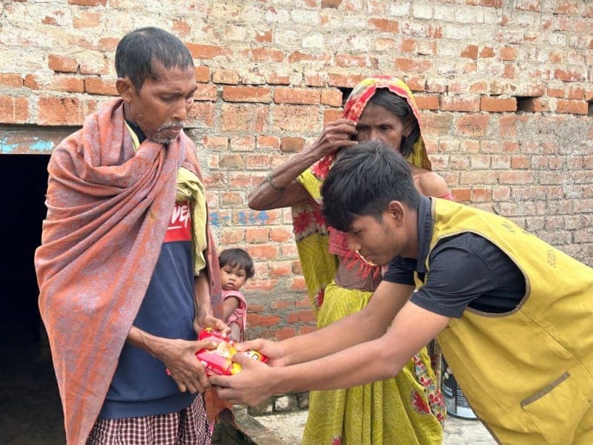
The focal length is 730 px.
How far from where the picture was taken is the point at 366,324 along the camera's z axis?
2527 mm

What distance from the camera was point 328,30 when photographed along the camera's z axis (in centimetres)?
433

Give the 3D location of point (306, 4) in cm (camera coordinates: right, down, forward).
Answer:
(6, -127, 425)

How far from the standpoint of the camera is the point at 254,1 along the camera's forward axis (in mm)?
4105

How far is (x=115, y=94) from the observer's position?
3799mm

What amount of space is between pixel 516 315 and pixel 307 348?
0.78 m

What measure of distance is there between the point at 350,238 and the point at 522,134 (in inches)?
131

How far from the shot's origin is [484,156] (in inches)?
195

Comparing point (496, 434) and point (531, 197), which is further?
point (531, 197)

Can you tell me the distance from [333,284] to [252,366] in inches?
34.3

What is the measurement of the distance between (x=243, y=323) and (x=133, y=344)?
151 centimetres

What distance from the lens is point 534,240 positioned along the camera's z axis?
2.14 metres

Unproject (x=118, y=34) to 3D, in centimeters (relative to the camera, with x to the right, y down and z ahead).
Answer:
(-92, -97, 376)

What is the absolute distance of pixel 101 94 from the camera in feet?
12.4

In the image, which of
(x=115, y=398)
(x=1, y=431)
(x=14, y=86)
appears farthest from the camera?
(x=1, y=431)

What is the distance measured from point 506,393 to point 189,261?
1.15 metres

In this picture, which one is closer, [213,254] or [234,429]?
[213,254]

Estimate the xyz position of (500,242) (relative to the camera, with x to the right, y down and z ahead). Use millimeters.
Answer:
(571, 55, 2029)

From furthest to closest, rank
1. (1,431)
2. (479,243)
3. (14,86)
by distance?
1. (1,431)
2. (14,86)
3. (479,243)

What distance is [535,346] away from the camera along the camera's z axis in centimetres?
212

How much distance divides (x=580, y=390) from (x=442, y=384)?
104 inches

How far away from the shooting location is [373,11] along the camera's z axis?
4.45 meters

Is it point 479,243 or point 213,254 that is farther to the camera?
point 213,254
